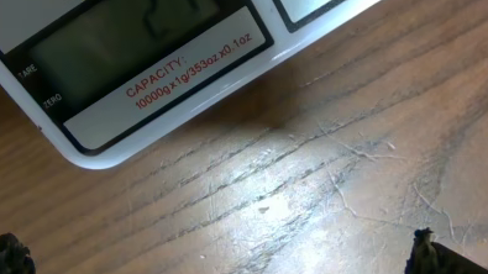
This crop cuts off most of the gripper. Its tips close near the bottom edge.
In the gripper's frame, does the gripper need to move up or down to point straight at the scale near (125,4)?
up
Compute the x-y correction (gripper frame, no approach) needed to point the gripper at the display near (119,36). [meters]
left by 0.028, up by 0.044
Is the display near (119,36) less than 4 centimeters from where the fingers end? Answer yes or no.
no
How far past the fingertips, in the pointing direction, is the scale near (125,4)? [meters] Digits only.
0.044
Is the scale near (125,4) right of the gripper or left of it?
left
